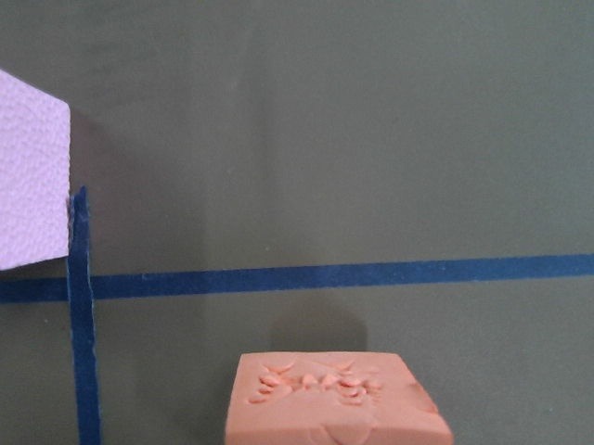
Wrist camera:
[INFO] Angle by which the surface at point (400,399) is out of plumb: 5 degrees
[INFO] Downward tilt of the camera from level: 86 degrees
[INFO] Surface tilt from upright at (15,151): 2 degrees
